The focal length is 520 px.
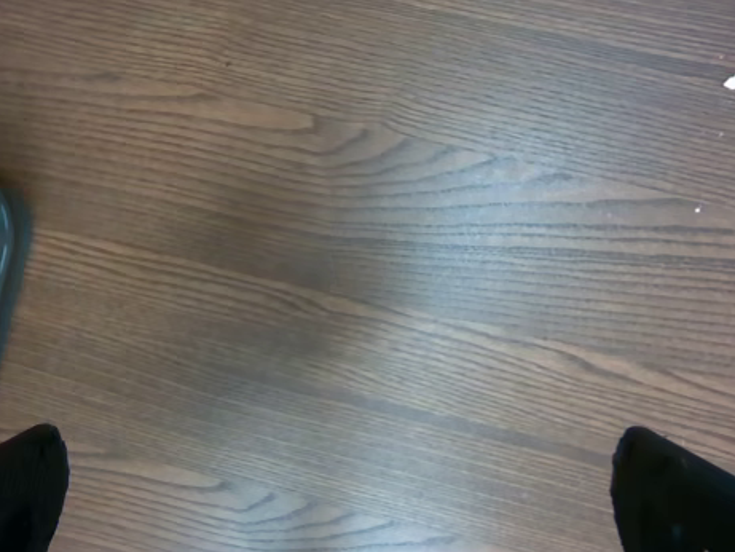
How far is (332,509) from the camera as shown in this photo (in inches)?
15.82

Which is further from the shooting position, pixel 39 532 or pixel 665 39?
pixel 665 39

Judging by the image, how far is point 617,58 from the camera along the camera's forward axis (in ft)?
1.207

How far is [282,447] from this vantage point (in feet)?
1.302

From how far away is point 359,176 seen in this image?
37.6 cm

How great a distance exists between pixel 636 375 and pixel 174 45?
16.34 inches

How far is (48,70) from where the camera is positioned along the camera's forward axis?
1.209 ft

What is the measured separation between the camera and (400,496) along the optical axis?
0.401 m

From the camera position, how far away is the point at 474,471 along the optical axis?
398 millimetres

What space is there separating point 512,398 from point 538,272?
0.312ft

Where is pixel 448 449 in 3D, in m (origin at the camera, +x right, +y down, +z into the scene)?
(0.061, 0.131, 0.396)

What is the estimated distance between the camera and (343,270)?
0.383 m

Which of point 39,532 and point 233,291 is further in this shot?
point 233,291

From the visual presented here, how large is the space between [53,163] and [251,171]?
0.153 m

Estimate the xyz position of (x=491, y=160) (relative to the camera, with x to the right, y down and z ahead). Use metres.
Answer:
(0.088, -0.082, 0.375)

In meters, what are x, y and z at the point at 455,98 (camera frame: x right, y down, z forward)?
(0.062, -0.126, 0.371)

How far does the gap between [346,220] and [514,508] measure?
0.827 ft

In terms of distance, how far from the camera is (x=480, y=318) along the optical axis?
386 millimetres

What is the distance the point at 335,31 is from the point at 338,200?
0.120 m

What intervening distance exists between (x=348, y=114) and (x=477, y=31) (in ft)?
0.349
